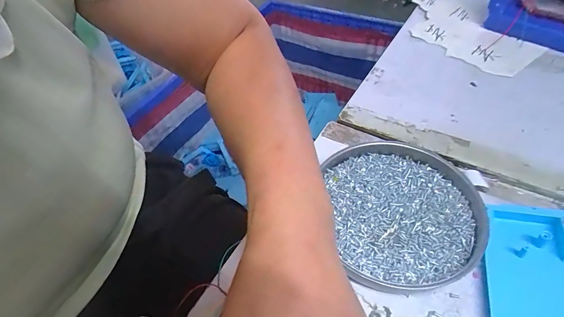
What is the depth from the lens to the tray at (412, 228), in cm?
27.7
